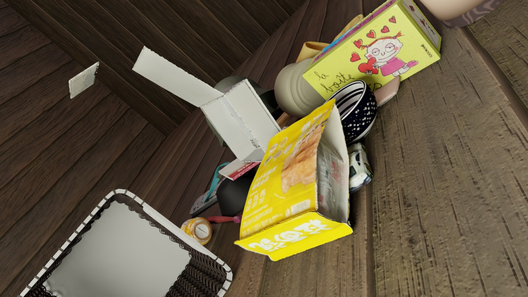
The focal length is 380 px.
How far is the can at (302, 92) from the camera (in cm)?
84.8
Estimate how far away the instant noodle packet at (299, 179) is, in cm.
57.3
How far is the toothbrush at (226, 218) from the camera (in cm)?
84.0
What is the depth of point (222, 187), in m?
0.985
